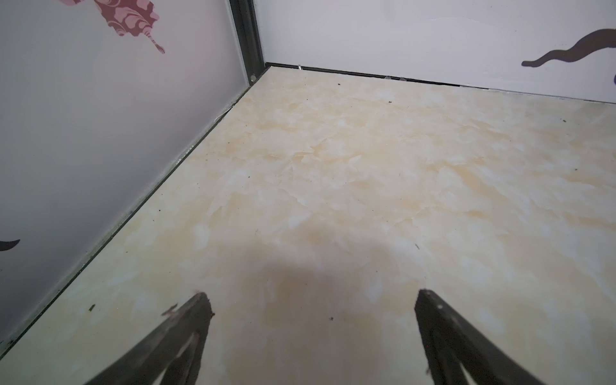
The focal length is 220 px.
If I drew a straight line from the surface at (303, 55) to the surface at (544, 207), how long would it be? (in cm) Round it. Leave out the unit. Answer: 41
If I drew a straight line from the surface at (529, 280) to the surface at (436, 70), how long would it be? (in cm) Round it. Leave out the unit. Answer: 34
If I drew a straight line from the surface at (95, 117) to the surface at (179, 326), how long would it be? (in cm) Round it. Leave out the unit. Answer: 25
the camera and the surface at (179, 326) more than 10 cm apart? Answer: No.
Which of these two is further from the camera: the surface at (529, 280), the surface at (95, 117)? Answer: surface at (95, 117)
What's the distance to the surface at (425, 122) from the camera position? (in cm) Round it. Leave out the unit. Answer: 29
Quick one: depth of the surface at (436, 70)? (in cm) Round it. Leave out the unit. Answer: 38
